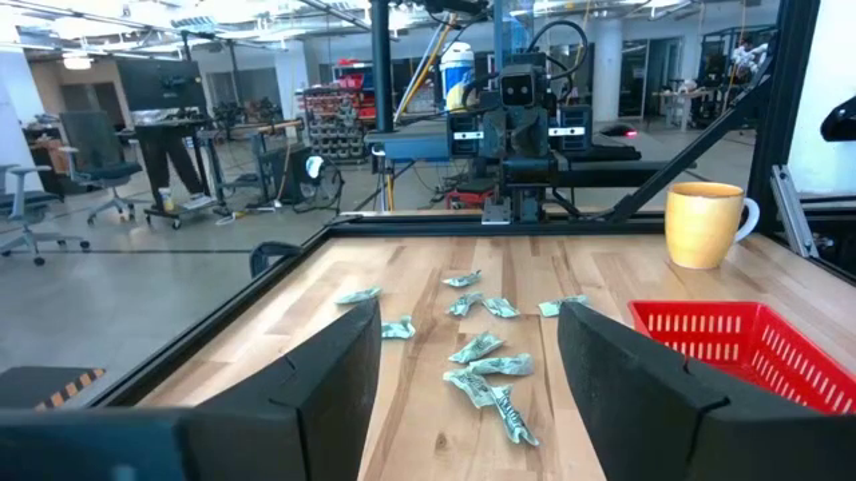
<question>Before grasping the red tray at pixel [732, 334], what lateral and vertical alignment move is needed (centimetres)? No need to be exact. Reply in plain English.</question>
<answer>To point right at the red tray, I need to shift 25 cm right and 14 cm down.</answer>
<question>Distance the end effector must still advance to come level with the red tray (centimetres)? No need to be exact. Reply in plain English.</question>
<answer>The approach depth from the fingertips to the red tray is about 22 cm.</answer>
